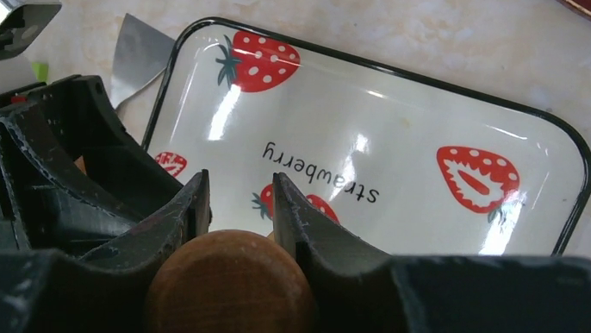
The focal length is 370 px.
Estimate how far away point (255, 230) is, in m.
0.348
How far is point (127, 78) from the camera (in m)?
0.415
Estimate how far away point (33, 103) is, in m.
0.178
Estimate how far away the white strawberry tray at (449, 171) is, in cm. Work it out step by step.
Physical span ≈ 36.7 cm
Edge pixels: (155, 105), (574, 226)
Span in the image = √((574 − 155)² + (226 − 105)²) = 436 px
Depth = focal length × physical span ÷ span in the image = 370 × 36.7 ÷ 436 = 31.1 cm
